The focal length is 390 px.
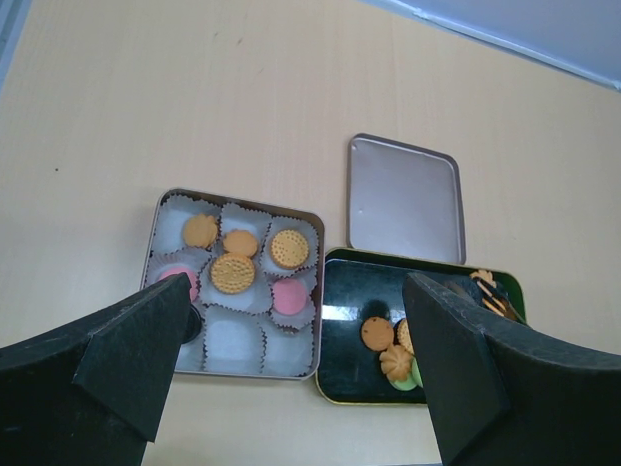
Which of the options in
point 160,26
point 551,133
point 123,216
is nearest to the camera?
point 123,216

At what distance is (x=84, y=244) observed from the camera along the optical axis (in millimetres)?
406

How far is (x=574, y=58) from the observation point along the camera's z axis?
0.807 metres

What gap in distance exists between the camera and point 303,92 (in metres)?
0.558

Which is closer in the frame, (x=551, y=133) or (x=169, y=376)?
(x=169, y=376)

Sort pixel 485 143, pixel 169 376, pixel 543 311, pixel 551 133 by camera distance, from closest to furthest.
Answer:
1. pixel 169 376
2. pixel 543 311
3. pixel 485 143
4. pixel 551 133

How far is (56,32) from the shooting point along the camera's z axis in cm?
46.6

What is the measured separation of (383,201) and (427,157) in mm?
116

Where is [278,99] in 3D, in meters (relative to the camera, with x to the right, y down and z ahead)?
(-0.044, -0.184, 0.540)

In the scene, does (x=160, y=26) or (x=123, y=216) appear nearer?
(x=123, y=216)

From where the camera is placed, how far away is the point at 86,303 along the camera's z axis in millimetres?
390

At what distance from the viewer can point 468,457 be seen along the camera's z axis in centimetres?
9.2

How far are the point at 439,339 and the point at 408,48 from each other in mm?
658

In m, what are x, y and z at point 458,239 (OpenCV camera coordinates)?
(0.215, 0.009, 0.567)

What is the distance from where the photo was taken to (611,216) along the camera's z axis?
2.299 ft

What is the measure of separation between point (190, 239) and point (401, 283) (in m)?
0.270

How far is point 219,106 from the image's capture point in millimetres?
507

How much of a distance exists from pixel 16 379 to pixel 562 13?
0.927 m

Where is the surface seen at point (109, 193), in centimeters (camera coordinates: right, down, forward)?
(-22.2, -4.4, 43.0)

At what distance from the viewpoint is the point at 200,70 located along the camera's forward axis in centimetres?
51.4

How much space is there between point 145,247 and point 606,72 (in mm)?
987

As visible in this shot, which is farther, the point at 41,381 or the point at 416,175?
the point at 416,175

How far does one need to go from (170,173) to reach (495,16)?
0.659 meters
